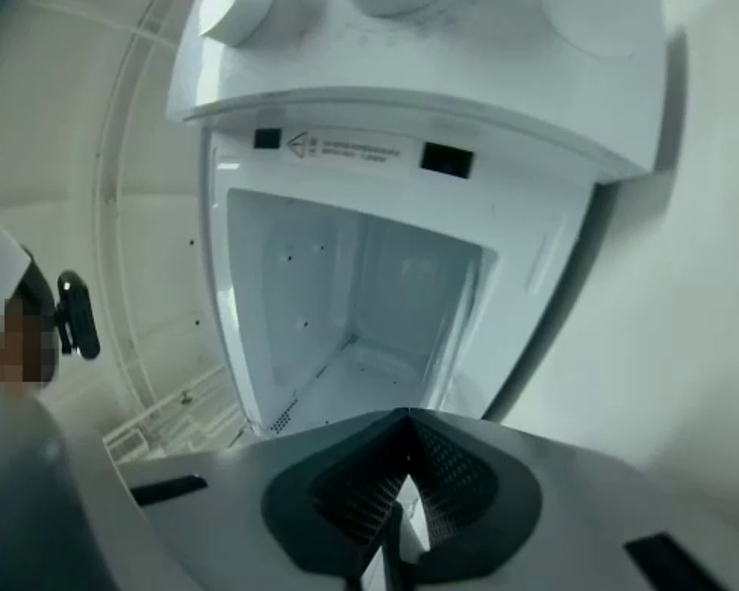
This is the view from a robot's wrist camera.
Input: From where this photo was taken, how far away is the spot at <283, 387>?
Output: About 29.6 cm.
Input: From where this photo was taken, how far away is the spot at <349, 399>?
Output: About 35.2 cm.
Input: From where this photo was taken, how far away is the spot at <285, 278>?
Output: About 26.1 cm.
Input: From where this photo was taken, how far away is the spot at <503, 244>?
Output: About 8.7 cm.
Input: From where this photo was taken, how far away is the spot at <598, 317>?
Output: About 6.9 cm.
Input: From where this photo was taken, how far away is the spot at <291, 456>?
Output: About 6.5 cm.
